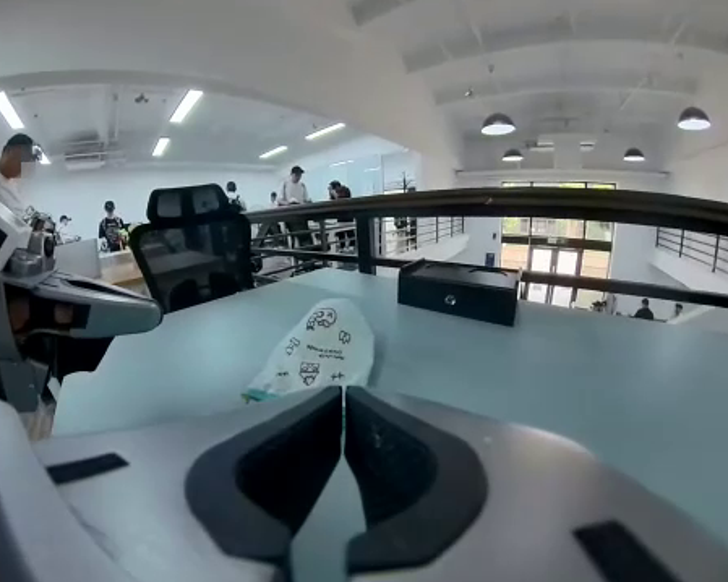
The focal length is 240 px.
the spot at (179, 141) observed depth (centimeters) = 361
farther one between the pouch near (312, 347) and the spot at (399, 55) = spot at (399, 55)
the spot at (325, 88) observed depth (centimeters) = 236
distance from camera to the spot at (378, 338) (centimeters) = 43
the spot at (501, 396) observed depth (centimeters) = 28
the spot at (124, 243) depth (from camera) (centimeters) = 259
